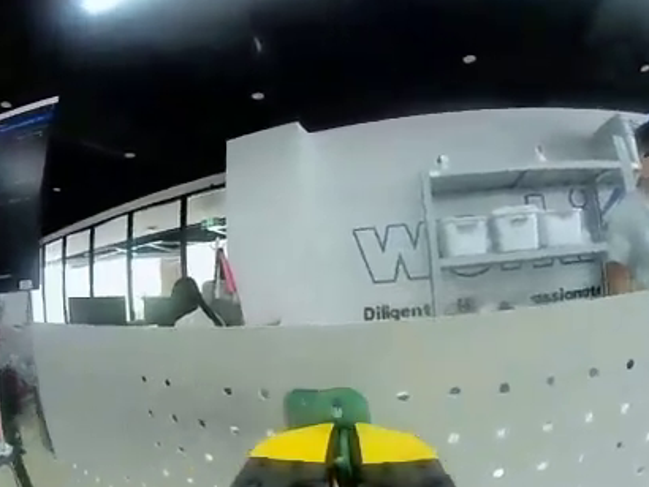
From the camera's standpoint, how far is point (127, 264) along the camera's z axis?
4.29 metres

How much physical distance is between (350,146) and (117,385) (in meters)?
2.88

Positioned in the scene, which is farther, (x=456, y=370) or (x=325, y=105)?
(x=325, y=105)

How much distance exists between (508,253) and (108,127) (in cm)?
346.1

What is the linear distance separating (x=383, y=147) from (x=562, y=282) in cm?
186.9

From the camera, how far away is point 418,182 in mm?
2664

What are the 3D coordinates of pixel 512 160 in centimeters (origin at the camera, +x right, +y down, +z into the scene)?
(155.1, -72.3, 242.8)

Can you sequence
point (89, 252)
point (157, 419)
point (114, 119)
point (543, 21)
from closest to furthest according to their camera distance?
point (157, 419), point (543, 21), point (114, 119), point (89, 252)

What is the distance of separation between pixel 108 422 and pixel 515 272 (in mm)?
2643

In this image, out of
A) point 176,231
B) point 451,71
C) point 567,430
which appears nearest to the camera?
point 567,430

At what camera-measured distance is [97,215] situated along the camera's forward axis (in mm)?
4630

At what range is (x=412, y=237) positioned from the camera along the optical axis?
2629 mm

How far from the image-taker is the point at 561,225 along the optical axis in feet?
5.63

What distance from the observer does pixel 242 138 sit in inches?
118.01

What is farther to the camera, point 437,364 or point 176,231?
point 176,231

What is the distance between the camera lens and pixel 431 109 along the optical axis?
2754 millimetres

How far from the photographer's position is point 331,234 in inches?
111.43

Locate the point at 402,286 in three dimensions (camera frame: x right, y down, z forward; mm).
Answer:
(623, 343, 2601)

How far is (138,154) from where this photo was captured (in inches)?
124.28

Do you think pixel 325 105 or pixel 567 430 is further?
pixel 325 105

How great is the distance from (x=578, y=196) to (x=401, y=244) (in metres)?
1.63

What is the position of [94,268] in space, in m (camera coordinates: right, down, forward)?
(-3.845, 0.330, 4.616)

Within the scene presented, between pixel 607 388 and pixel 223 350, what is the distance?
0.715ft
